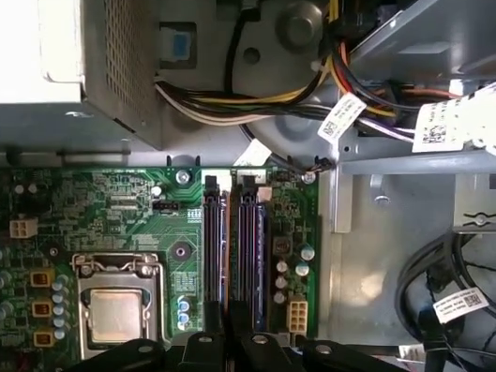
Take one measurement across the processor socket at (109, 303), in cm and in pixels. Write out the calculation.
Physical size ≈ 4.6 cm
Endpoints: (79, 306), (157, 299)
Size in pixels = √((157 - 79)² + (306 - 299)²) = 78 px
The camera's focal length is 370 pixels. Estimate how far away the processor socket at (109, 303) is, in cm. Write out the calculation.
Depth = focal length · physical size / size in pixels = 370 · 4.6 / 78 = 21.8 cm
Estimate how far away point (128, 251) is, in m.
0.218
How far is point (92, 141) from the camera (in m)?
0.155
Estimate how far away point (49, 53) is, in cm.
6.9
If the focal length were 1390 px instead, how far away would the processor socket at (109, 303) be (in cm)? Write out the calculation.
Depth = focal length · physical size / size in pixels = 1390 · 4.6 / 78 = 82.0 cm
